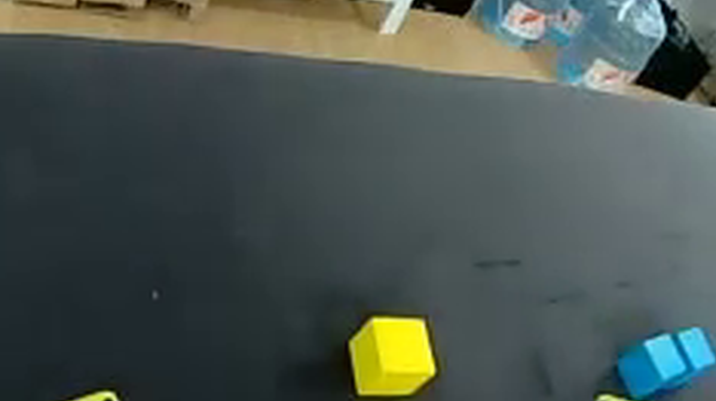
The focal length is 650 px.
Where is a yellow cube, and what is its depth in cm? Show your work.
Position in the image: (390, 347)
Edges: (351, 364), (429, 348)
Size in the image = √((429 − 351)² + (364 − 348)²) = 80 px
True size ≈ 3.9 cm
Distance from the camera = focal length × true size / size in the image = 650 × 3.9 / 80 = 31.7 cm
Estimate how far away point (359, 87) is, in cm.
47.5
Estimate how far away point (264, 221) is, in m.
0.359
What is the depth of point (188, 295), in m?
0.309
